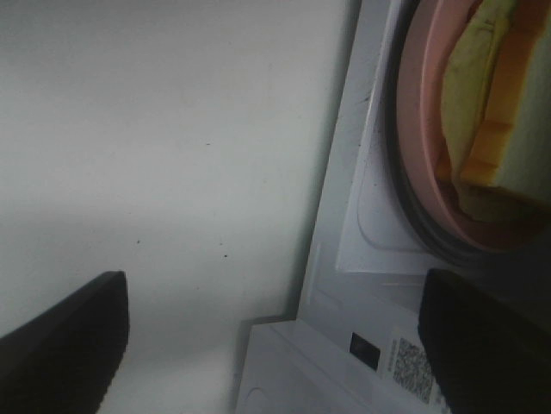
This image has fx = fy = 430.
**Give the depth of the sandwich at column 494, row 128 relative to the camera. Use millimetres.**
262 mm.

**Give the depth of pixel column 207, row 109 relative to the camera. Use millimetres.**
260 mm.

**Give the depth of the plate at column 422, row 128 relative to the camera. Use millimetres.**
242 mm.

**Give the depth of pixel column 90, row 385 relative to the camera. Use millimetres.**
97 mm.

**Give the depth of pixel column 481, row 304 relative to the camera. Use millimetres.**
96 mm.

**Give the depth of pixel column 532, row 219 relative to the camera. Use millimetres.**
304 mm.

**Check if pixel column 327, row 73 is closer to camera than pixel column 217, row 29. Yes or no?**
no

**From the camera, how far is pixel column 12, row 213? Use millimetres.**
Depth: 215 mm.

